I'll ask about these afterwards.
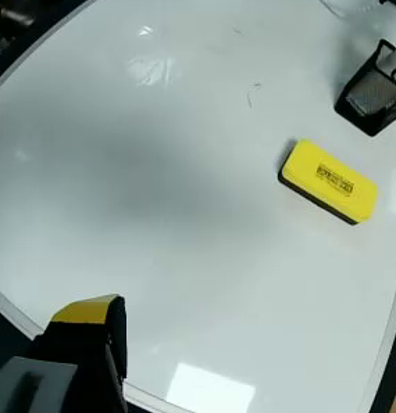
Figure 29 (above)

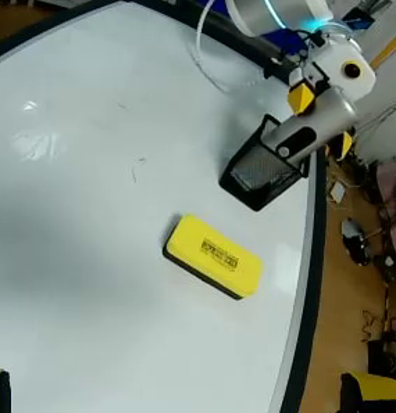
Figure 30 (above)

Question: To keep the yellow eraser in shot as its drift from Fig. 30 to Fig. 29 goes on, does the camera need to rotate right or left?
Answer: right

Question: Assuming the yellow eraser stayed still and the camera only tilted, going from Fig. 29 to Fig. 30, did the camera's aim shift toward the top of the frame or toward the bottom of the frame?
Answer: toward the top of the frame

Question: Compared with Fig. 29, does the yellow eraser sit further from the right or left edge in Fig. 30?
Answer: right

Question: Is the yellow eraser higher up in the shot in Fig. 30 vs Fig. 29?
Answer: no

